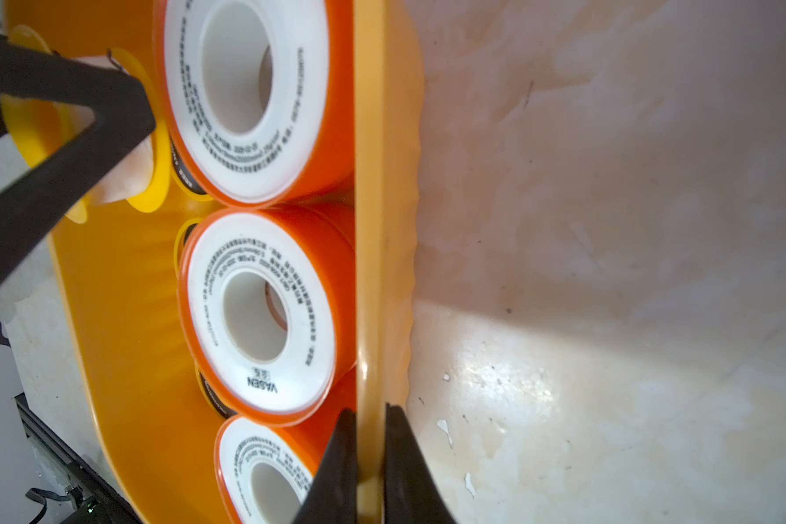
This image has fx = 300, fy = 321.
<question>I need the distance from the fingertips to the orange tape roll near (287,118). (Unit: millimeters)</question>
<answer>Close to 92 millimetres.</answer>
